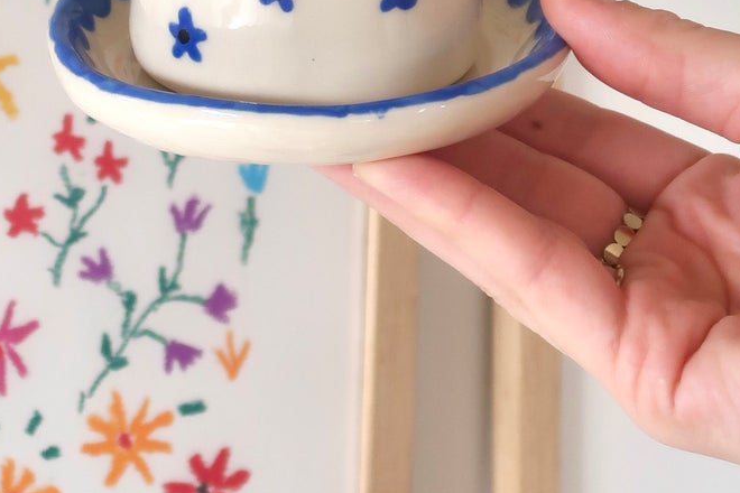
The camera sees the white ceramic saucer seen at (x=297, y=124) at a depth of 639 mm.
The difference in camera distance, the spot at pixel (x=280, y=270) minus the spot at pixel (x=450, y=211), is 144 mm.
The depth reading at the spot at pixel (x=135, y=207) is 868 mm.
